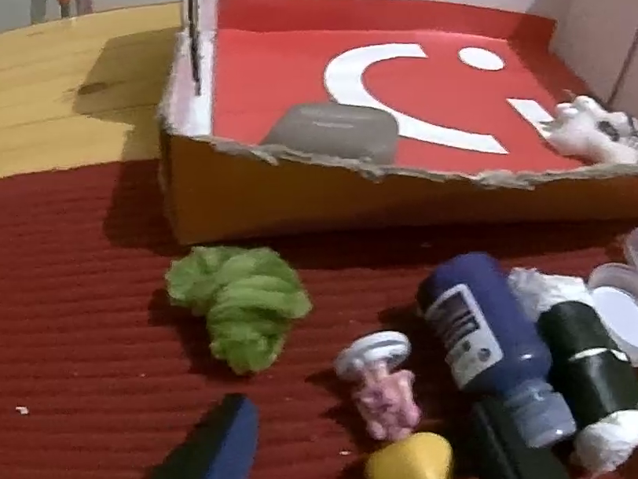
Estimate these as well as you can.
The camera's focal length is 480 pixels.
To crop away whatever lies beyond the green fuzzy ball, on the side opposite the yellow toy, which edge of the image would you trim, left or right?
left
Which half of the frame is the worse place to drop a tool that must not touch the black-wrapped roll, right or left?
right
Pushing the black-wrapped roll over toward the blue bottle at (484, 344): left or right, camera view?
left
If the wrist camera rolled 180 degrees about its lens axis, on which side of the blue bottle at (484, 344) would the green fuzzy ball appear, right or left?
right
